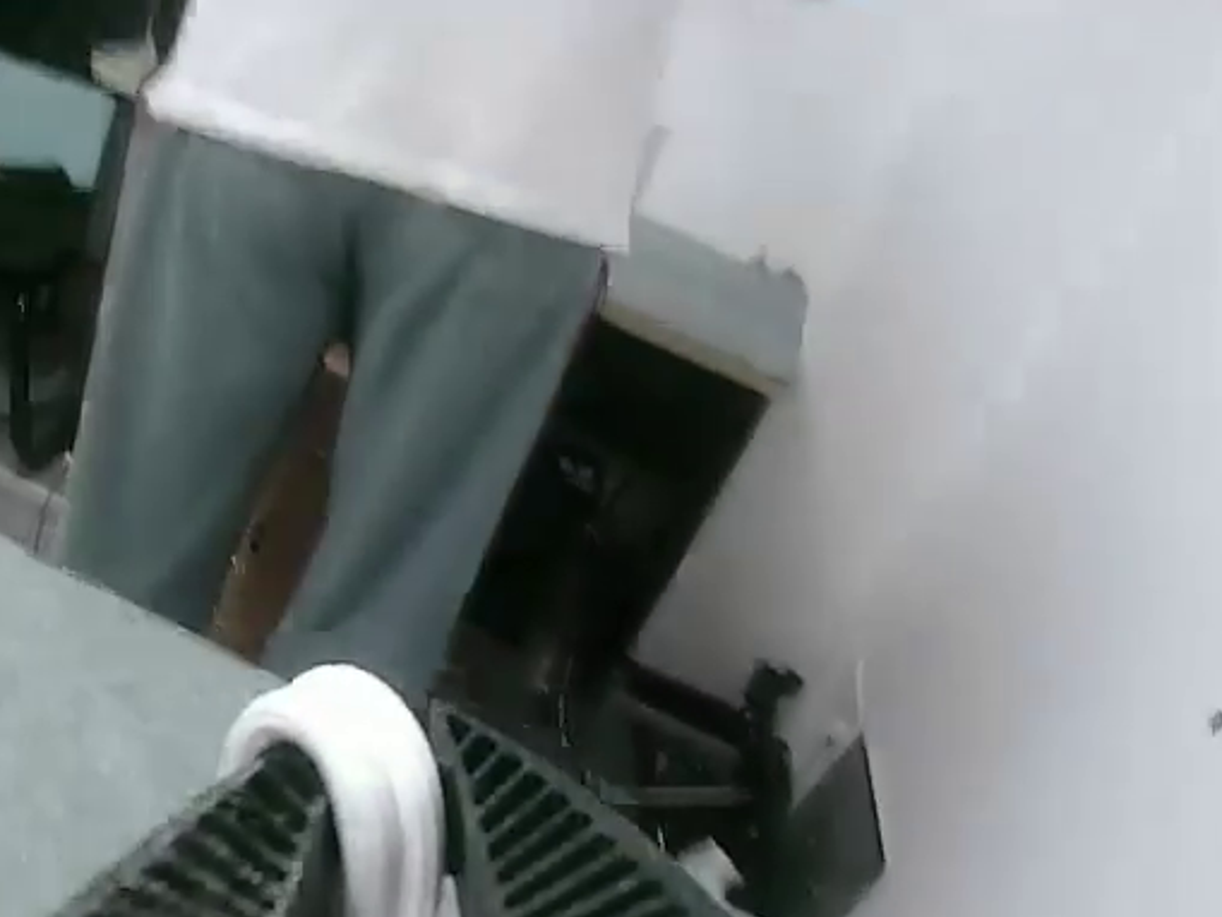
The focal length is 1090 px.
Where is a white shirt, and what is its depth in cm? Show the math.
Position in the image: (493, 97)
Endpoints: (188, 17), (651, 115)
Apparent size = sqrt((651 - 188)^2 + (115 - 17)^2) = 473 px
Real size: about 35.5 cm
Distance from the camera = focal length * real size / apparent size = 1090 * 35.5 / 473 = 81.8 cm
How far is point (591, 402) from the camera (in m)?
1.55
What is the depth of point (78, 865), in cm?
47.9
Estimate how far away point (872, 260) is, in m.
1.57
